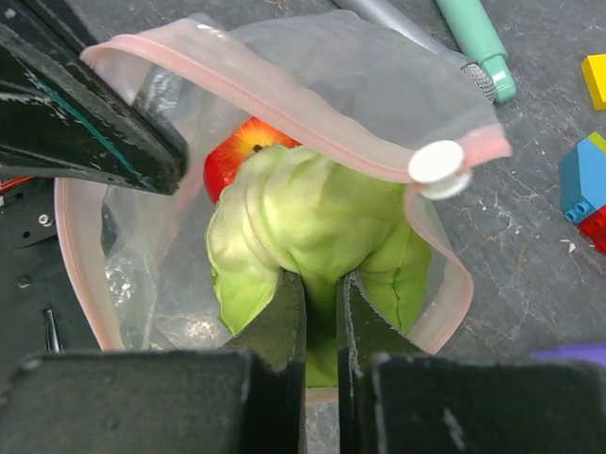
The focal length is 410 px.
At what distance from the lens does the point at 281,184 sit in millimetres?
135

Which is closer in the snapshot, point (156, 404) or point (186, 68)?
point (156, 404)

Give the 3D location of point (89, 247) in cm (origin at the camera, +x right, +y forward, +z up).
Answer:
(-7.3, 14.5, -0.7)

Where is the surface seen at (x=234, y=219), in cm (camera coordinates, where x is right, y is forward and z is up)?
(-2.4, 14.6, 0.2)

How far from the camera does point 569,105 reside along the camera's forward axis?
13.65 inches

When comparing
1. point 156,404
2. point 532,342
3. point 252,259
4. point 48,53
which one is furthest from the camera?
point 532,342

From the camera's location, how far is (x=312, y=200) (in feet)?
0.422

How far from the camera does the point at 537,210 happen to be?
318 mm

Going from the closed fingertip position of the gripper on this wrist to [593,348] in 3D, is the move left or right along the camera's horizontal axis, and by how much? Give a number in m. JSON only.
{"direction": "right", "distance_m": 0.185}

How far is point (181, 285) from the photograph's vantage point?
33.4cm

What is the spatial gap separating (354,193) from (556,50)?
359 millimetres

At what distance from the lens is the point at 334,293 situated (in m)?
0.129

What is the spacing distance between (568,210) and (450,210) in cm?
9.0

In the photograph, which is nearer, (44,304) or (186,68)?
(186,68)

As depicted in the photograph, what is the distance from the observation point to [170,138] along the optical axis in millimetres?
118

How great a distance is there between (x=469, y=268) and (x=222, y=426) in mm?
309

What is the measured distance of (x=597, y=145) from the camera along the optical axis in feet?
0.977

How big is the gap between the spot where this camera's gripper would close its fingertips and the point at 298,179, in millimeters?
38

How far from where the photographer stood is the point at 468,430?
29 millimetres

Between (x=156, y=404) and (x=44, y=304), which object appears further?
(x=44, y=304)

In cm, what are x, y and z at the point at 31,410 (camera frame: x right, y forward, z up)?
(-2.0, 3.2, -1.4)

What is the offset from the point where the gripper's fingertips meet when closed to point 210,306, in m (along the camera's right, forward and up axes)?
(-0.080, 0.176, -0.045)

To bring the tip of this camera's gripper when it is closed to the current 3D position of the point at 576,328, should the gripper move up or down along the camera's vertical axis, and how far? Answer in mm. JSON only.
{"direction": "down", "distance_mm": 57}

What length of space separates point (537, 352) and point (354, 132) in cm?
26.2

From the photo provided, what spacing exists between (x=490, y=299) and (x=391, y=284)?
19.3 cm

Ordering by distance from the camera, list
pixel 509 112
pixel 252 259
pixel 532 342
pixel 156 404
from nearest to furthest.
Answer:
pixel 156 404
pixel 252 259
pixel 532 342
pixel 509 112

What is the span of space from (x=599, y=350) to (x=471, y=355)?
0.268ft
